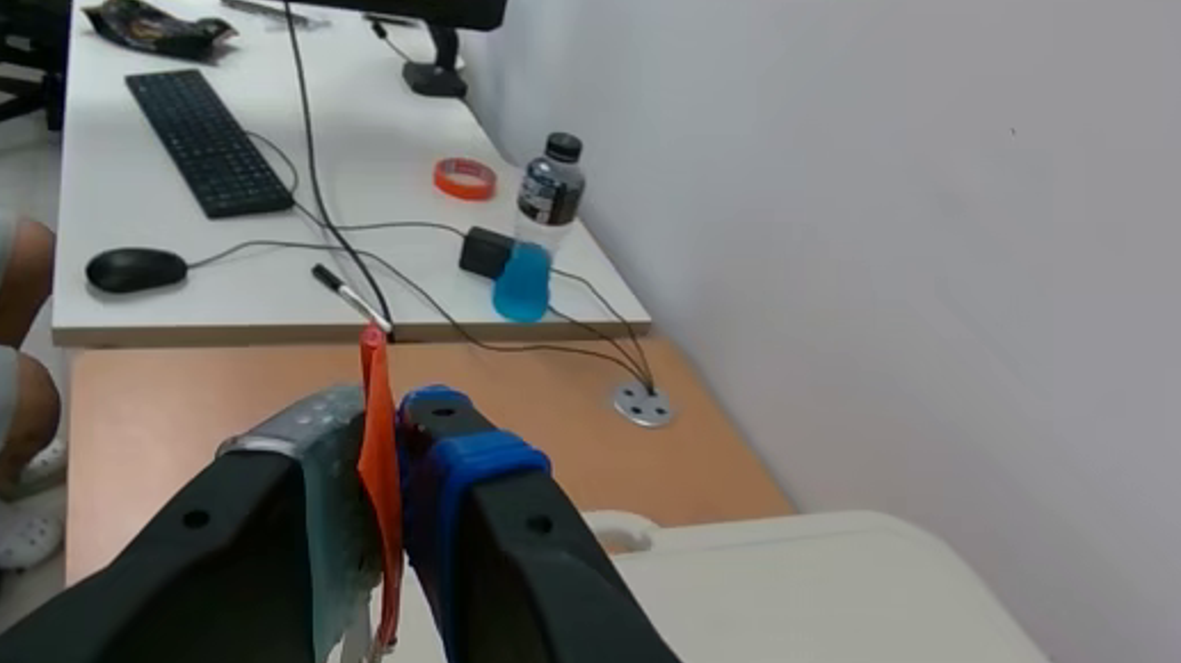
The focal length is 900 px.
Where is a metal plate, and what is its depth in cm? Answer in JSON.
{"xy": [647, 410], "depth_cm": 99.3}
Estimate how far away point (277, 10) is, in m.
1.642
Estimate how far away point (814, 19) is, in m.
0.857
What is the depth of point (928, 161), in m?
0.749
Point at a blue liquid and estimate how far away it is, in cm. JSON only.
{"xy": [521, 291], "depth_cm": 105.3}
